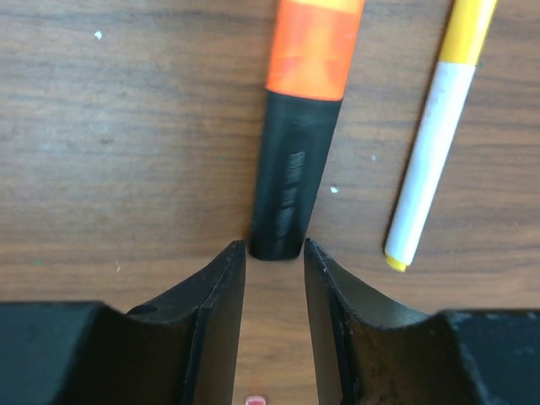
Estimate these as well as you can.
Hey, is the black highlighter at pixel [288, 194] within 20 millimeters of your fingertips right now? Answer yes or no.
No.
